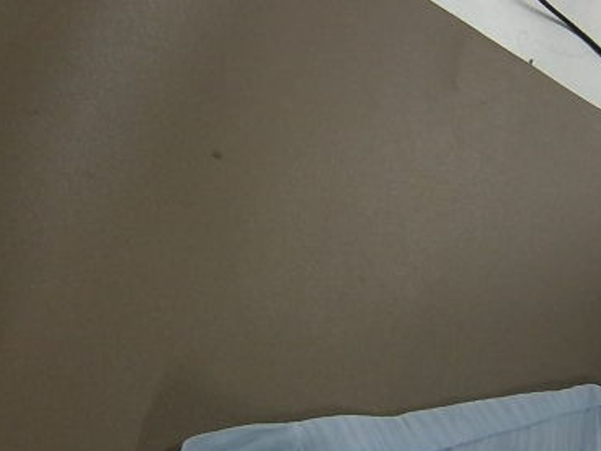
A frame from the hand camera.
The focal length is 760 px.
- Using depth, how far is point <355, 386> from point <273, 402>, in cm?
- About 3 cm, straight-line.
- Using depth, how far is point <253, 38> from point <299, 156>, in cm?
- About 5 cm, straight-line.
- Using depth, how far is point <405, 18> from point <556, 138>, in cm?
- About 9 cm, straight-line.
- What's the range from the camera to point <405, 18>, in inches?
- I'd estimate 13 in.
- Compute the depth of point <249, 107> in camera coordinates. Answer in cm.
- Somewhere near 29 cm.
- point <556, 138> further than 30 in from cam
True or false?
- false
